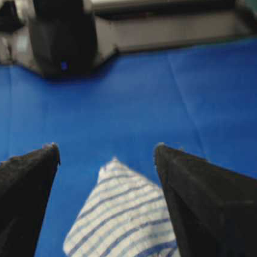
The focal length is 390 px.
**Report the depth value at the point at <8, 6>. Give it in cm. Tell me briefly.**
The camera sees the point at <8, 6> at a depth of 81.7 cm.

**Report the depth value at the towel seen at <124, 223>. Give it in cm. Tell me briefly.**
The camera sees the towel seen at <124, 223> at a depth of 41.2 cm.

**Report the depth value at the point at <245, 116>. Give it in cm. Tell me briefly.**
The camera sees the point at <245, 116> at a depth of 60.0 cm.

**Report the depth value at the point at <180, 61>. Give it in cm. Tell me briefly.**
The camera sees the point at <180, 61> at a depth of 70.5 cm.

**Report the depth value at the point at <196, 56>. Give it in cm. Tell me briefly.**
The camera sees the point at <196, 56> at a depth of 71.2 cm.

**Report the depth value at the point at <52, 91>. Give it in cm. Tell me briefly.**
The camera sees the point at <52, 91> at a depth of 65.2 cm.

